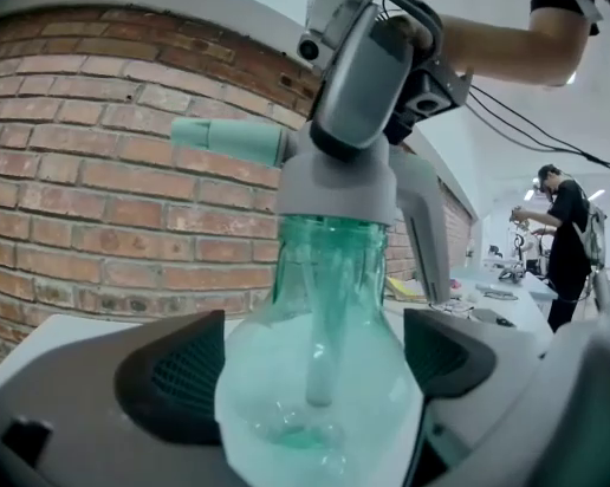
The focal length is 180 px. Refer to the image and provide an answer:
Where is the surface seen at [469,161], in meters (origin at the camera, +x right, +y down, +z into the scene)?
(1.602, -0.779, 1.214)

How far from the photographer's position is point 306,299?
6.9cm

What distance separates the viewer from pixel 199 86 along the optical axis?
27.9 cm

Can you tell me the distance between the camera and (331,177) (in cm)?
7.5

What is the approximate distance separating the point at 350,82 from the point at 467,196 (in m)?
1.87

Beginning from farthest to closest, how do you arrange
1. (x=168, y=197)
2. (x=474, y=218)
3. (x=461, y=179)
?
1. (x=474, y=218)
2. (x=461, y=179)
3. (x=168, y=197)

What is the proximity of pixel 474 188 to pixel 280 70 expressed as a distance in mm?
2203

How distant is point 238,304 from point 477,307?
0.72m

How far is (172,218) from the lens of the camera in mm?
301

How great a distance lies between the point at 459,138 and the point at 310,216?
173.1cm

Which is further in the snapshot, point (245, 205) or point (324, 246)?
point (245, 205)

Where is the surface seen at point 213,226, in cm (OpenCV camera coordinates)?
(-18.7, -3.3, 34.7)

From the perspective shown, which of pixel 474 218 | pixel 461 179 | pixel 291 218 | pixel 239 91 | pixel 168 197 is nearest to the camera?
pixel 291 218

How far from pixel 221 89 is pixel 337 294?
483 millimetres

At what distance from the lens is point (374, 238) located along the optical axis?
0.230 ft

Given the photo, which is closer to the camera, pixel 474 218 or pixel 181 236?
pixel 181 236

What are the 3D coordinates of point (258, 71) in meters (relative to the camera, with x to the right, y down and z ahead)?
(-0.132, -0.437, 0.337)

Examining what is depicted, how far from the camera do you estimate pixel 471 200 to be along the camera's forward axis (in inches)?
52.43

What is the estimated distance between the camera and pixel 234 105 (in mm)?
329

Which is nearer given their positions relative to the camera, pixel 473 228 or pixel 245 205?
pixel 245 205

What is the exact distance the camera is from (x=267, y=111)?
373mm

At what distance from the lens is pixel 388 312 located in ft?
1.54

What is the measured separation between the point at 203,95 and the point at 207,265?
1.204ft
